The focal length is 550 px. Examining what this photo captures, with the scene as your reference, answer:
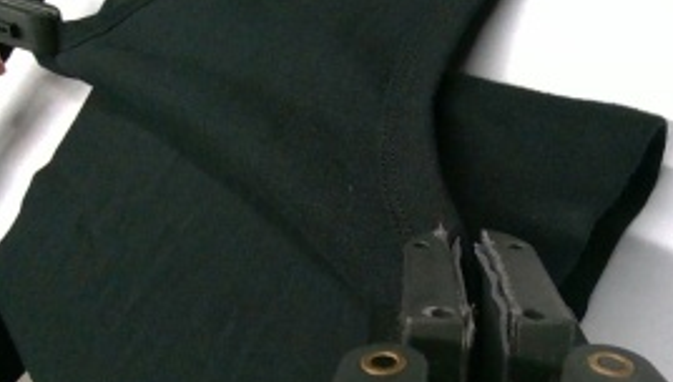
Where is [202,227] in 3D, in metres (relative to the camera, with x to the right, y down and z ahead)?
(-0.057, 0.016, 0.243)

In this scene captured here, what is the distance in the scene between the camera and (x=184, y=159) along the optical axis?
27.6cm

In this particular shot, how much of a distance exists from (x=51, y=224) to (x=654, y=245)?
1.088 ft

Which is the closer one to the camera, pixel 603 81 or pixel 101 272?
pixel 603 81

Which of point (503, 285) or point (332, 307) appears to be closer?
point (503, 285)

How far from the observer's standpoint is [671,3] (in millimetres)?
139

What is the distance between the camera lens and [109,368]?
247 millimetres

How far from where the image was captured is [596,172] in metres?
0.12

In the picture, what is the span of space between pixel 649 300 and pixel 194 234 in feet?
0.61

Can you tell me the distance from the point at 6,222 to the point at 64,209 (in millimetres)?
88

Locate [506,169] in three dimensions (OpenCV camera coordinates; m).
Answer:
(0.046, -0.006, 0.144)

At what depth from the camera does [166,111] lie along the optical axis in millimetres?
287

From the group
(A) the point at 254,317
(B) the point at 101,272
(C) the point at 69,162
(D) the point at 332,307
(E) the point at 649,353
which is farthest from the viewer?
(C) the point at 69,162

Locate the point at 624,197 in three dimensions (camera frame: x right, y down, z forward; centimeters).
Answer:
(6.2, 0.1, 11.1)

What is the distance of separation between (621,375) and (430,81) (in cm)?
12.8

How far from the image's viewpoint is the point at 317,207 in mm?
191

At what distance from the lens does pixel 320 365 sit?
167 mm

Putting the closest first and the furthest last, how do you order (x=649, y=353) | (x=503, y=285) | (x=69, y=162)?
(x=503, y=285)
(x=649, y=353)
(x=69, y=162)

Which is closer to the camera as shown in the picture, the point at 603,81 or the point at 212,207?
the point at 603,81

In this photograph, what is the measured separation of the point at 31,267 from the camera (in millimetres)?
339

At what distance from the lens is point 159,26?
334mm

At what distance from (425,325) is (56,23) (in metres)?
0.36

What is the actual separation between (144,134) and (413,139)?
193 mm
